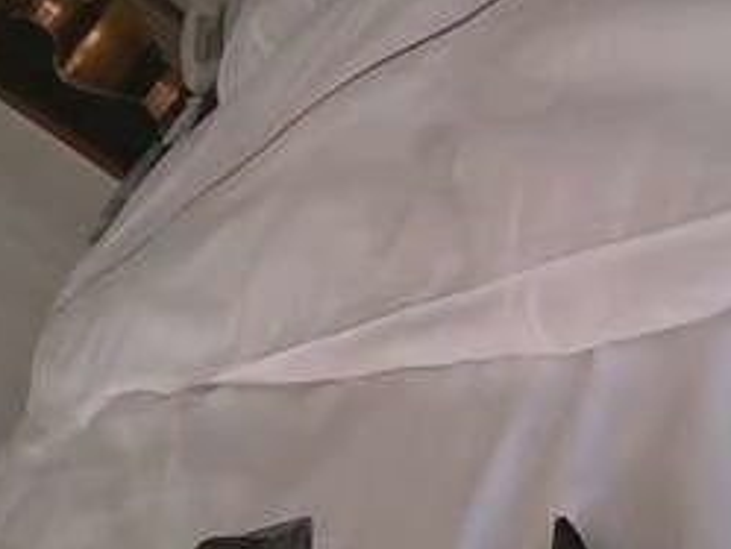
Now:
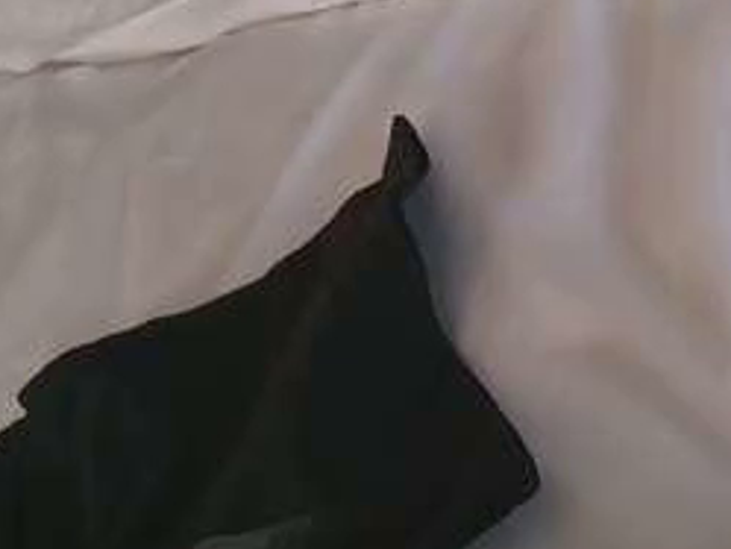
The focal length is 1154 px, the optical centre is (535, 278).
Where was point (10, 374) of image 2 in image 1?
out of view
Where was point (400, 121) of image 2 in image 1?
[559, 519]
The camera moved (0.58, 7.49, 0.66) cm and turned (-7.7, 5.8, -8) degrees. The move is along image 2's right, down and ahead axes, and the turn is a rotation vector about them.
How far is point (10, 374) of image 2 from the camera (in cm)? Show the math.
In image 1: out of view, so can't triangulate
Depth by eye ≈ 44.3 cm
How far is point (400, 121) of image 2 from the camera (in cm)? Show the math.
In image 1: (559, 519)
Lens distortion: small
Without the rotation = (559, 519) rotated by (7.7, -5.8, 8) degrees = (420, 355)
Disparity in y = 355 − 121 = 234 px
Pixels from centre = 355 − 278 = 77 px
Depth = (focal length × move down − pixels from centre × move ahead) ÷ disparity = (1154 × 7.49 − 77 × 0.66) ÷ 234 = (8643.46 − 50.82) ÷ 234 = 8592.64 ÷ 234 = 36.7 cm
